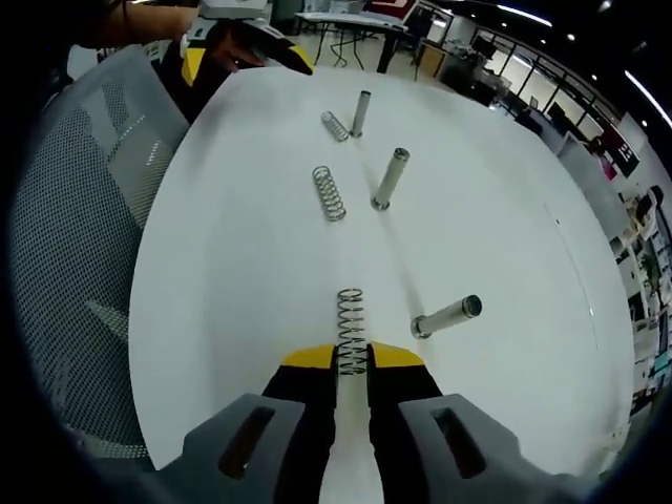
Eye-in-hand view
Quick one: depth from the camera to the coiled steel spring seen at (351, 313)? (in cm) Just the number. 14
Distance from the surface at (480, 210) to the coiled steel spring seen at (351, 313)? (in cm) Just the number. 19
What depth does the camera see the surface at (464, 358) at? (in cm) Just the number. 13
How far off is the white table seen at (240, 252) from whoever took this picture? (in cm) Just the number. 15
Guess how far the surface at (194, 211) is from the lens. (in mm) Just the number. 159
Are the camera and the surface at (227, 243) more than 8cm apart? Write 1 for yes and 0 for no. 1
